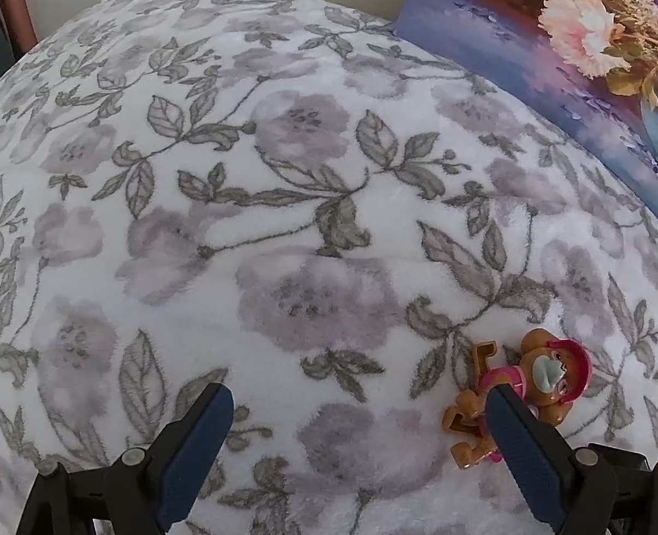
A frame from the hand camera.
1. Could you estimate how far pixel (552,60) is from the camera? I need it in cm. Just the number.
20.1
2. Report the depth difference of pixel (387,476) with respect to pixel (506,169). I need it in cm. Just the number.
-7.7
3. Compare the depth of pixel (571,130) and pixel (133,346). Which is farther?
pixel (571,130)
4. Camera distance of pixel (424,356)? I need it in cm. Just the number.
15.2
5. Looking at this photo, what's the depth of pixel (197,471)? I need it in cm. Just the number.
7.6
